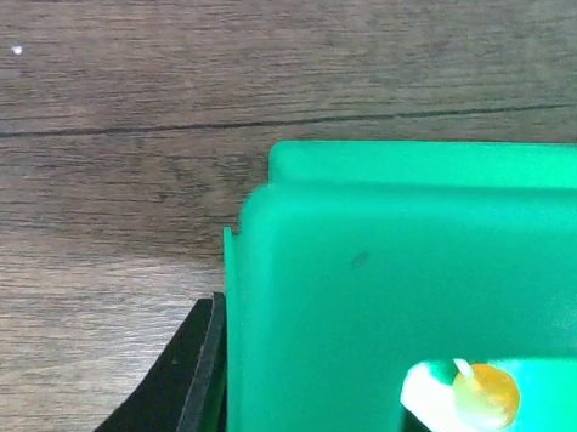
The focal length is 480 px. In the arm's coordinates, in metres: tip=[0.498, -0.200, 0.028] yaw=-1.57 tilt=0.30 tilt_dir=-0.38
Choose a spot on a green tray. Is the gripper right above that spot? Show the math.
Green tray: at (380, 259)
Going straight down, the gripper lands at: (252, 289)
Gap right in the image ≈ 0.009 m
Gap up in the image ≈ 0.030 m
Image right, in the arm's axes = (cos(yaw), sin(yaw)) = (cos(-1.57), sin(-1.57)) = (0.001, -1.000)
Image up, in the arm's axes = (-sin(yaw), cos(yaw)) = (1.000, 0.001)
Move = gap right × image right + gap up × image up = 0.009 × (0.001, -1.000) + 0.030 × (1.000, 0.001) = (0.030, -0.009) m
Target = tip + move = (0.498, -0.200) + (0.030, -0.009) = (0.528, -0.209) m
Distance to move = √(0.030² + (-0.009)²) = 0.031 m
Lined up (within 0.02 m)? 0.031 ≥ 0.02, so no
